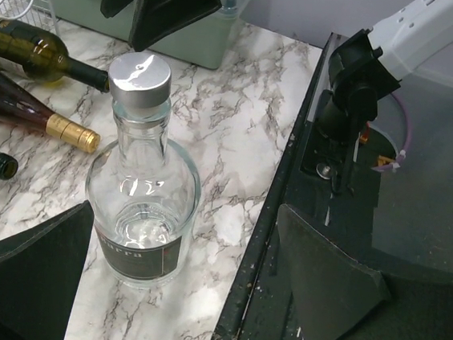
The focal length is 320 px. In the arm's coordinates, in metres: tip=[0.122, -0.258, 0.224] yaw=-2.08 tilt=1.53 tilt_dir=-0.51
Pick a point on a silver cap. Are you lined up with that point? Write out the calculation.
Silver cap: pixel (140, 75)
Spot straight below the gripper: (170, 319)
Gap right in the picture ≈ -0.027 m
Gap up in the picture ≈ 0.061 m
Picture right, in the arm's axes = (cos(yaw), sin(yaw)) = (cos(-2.08), sin(-2.08)) = (-0.487, -0.873)
Picture up, in the arm's axes = (-sin(yaw), cos(yaw)) = (0.873, -0.487)
Move = gap right · picture right + gap up · picture up = -0.027 · (-0.487, -0.873) + 0.061 · (0.873, -0.487) = (0.066, -0.006) m
Target = tip + move = (0.122, -0.258) + (0.066, -0.006) = (0.188, -0.264) m
Distance to move = √(0.066² + (-0.006)²) = 0.066 m
Lined up (within 0.02 m)? 0.066 ≥ 0.02, so no
